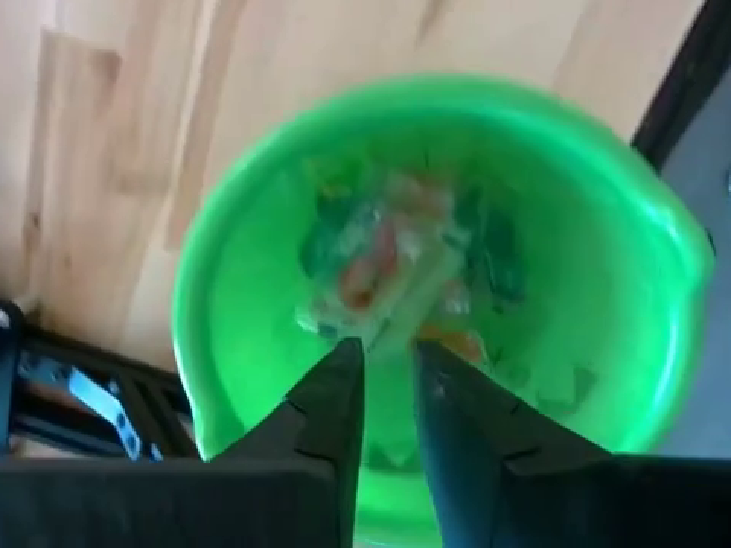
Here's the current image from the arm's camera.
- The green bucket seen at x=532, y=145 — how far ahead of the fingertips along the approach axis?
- 0.066 metres
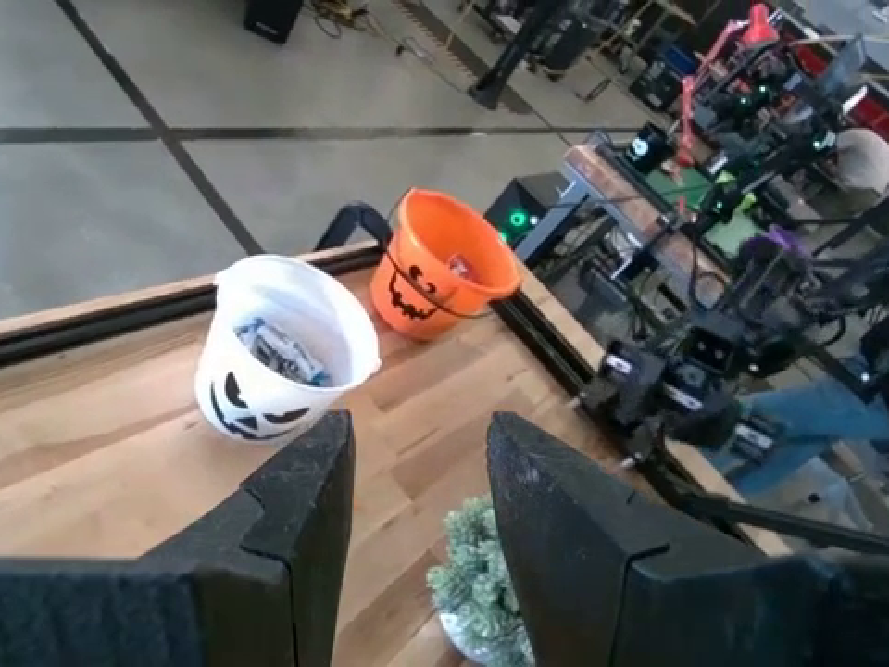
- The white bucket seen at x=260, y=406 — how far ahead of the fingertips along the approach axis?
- 0.347 metres
